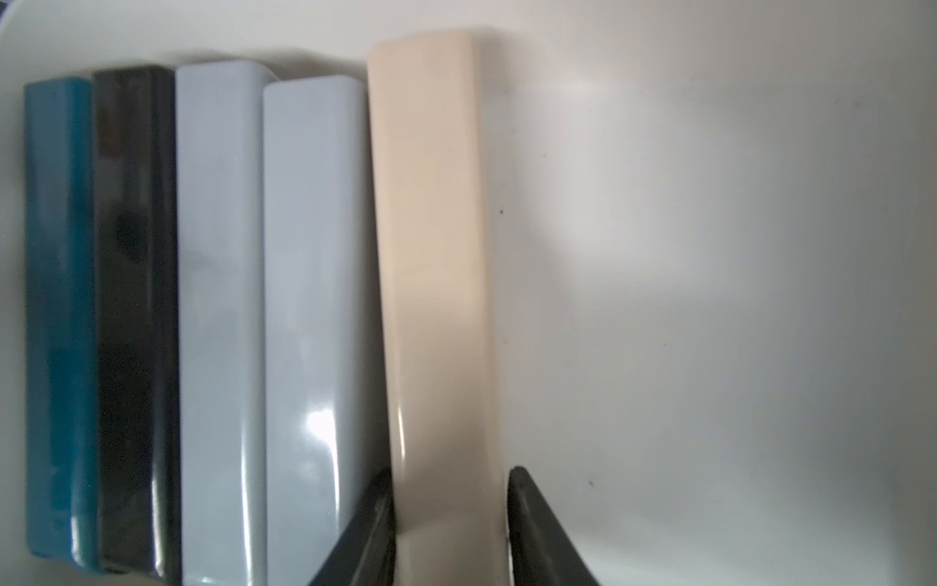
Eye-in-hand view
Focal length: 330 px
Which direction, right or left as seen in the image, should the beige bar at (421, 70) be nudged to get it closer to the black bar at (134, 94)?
left
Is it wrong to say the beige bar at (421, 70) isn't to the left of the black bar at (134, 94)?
no
